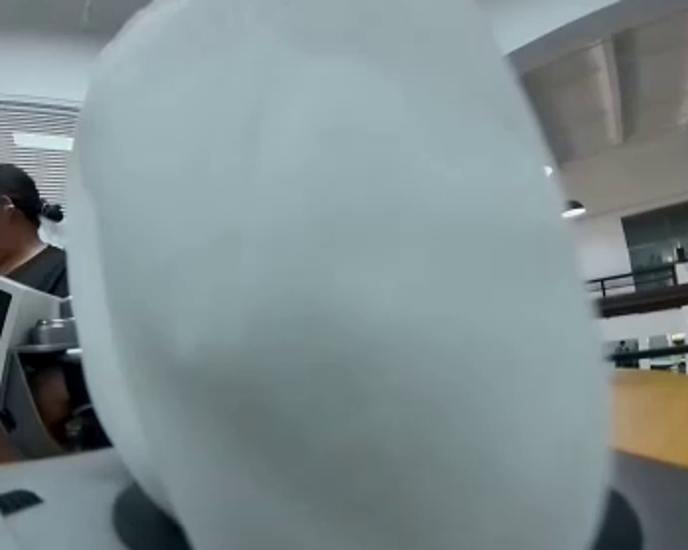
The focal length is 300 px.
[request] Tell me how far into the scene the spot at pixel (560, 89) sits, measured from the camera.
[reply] Around 282.5 centimeters.
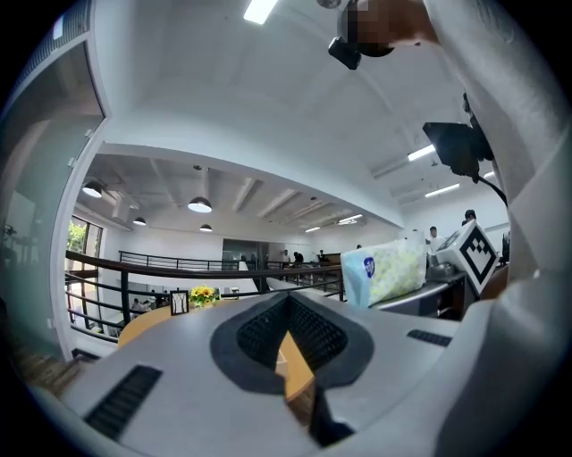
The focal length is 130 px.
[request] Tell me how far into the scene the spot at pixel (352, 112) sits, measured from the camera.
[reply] Around 193.5 centimeters.
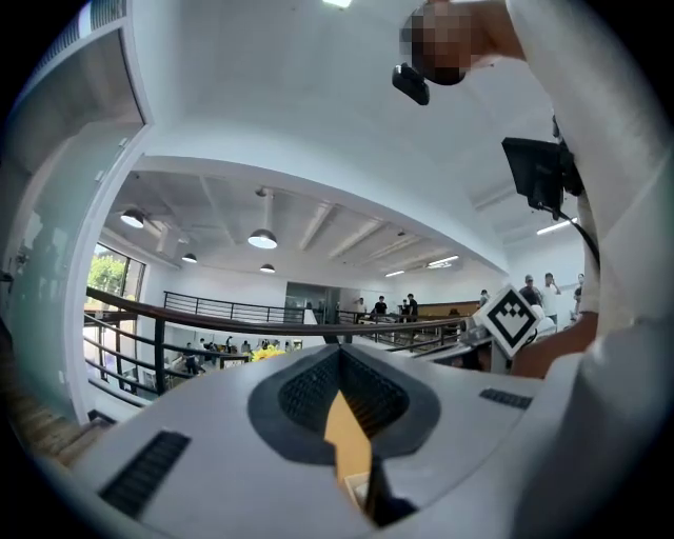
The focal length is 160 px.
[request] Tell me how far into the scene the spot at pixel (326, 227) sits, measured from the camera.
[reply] Around 460.2 centimeters.
